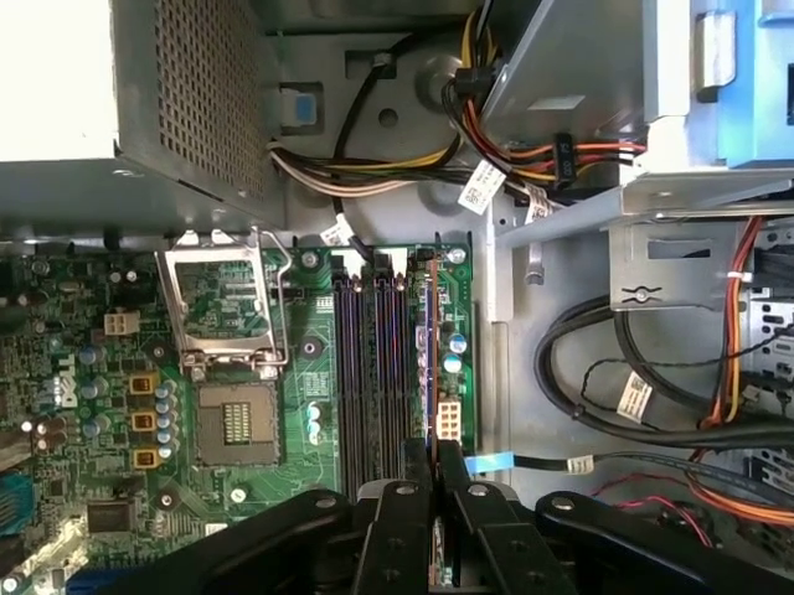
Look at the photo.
(1) Starting at the ram and applying the offset to the processor socket twice, on which side of the processor socket do you land, right or left?
Solution: left
(2) Of right or left, which half of the picture contains the processor socket?
Solution: left
